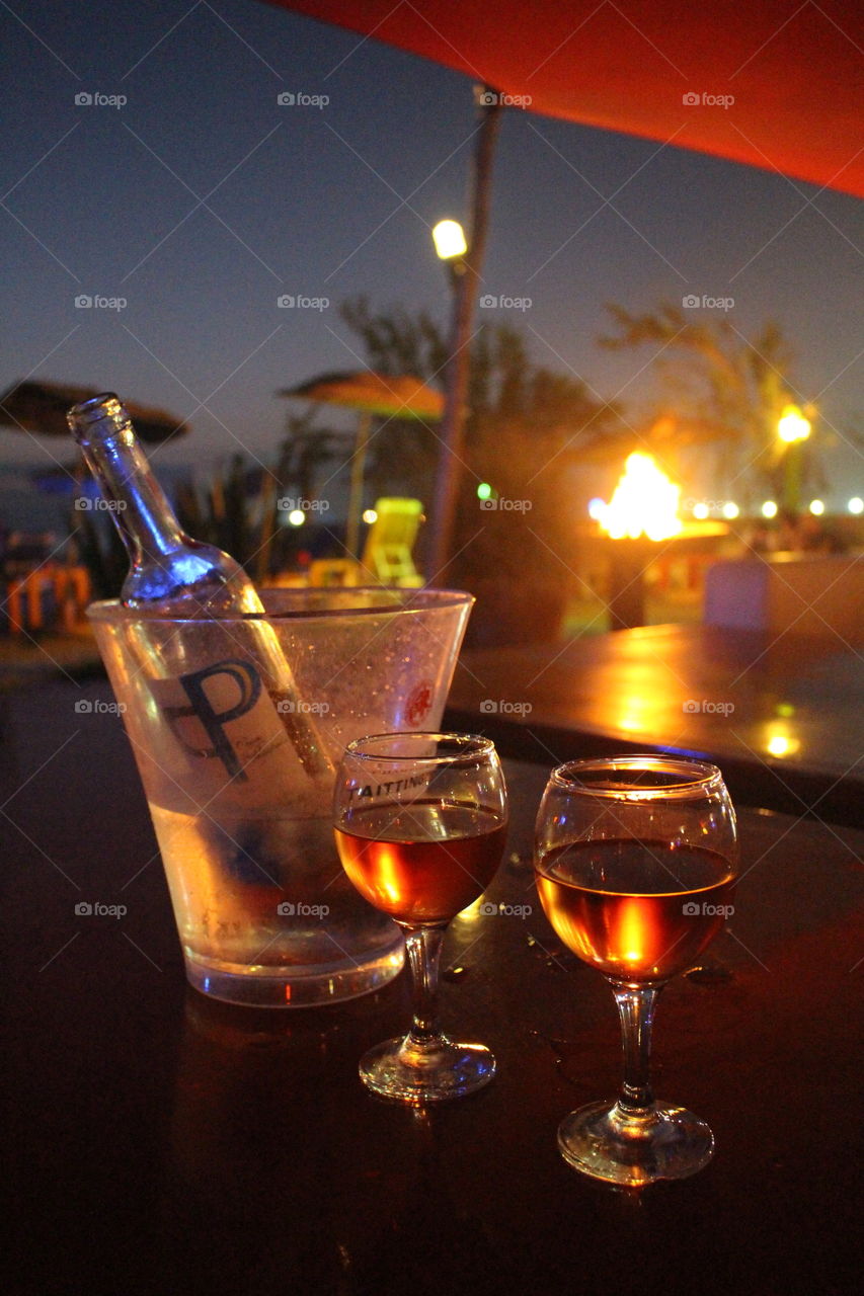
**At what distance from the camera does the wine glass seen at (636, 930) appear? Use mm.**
490 millimeters

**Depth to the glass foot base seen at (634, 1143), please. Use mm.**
480 millimeters

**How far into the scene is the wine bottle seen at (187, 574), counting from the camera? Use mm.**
721 millimeters

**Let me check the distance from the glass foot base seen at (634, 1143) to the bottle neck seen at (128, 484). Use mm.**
379 millimeters

